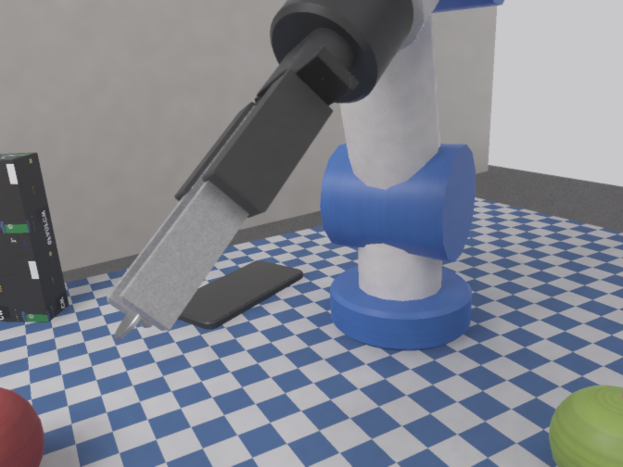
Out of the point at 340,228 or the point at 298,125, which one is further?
the point at 340,228

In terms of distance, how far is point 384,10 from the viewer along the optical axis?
26.0 cm

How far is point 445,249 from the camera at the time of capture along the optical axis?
41.2 cm

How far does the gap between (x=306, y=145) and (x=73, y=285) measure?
475mm

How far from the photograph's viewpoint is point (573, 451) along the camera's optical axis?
0.274 meters

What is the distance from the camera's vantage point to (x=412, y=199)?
15.94 inches

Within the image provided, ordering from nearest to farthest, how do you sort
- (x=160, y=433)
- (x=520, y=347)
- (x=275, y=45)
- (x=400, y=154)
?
(x=275, y=45) < (x=160, y=433) < (x=400, y=154) < (x=520, y=347)

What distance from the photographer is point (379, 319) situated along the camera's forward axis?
0.431m

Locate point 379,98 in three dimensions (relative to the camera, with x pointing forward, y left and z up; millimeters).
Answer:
(375, -48, 96)

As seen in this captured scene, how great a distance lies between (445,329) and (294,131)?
26.9 centimetres

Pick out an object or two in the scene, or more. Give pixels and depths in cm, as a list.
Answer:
- phone (237, 293): 54.2 cm
- box (1, 236): 48.5 cm

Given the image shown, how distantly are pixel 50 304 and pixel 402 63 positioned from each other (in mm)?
408

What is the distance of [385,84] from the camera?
0.369 meters

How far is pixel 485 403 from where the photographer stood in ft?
1.215

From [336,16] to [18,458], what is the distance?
0.282 m

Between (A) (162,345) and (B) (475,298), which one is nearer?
(A) (162,345)

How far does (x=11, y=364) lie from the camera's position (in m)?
0.437

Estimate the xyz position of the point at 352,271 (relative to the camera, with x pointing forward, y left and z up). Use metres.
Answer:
(0.514, -0.040, -0.038)
